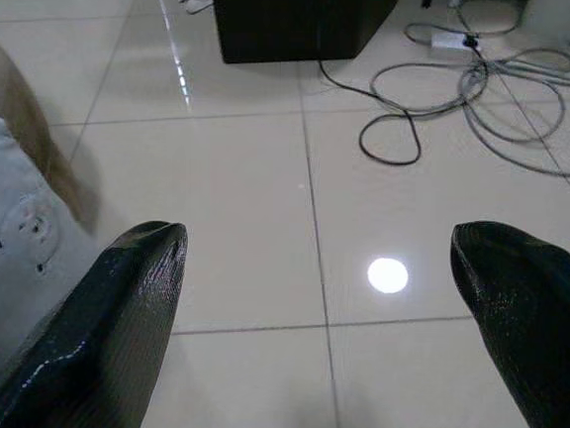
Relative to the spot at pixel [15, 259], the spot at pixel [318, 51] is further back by 26.3 inches.
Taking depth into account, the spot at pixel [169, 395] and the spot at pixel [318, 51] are 34.2 inches apart.
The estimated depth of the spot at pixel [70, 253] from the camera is 17.8 inches.
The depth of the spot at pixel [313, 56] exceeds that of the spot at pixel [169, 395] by 18.1 inches.
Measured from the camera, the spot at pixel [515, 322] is 3.1 inches away.
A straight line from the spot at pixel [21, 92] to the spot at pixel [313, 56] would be 28.1 inches long.
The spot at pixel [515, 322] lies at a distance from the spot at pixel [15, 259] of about 16.8 inches.
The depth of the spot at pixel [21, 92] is 22.3 inches.
